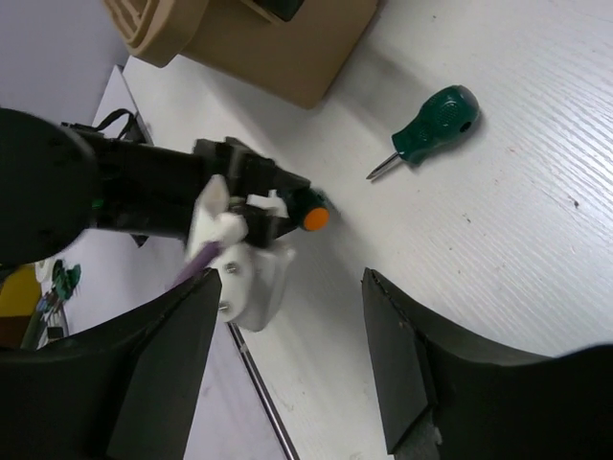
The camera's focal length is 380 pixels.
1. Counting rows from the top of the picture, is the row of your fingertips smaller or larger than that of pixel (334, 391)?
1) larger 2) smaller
2
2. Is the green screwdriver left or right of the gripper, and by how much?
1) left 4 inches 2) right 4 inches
2
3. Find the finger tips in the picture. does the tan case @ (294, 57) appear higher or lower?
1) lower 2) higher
2
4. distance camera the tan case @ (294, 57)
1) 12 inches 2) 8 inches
1
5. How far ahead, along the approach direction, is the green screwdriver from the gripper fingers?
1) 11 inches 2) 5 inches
2
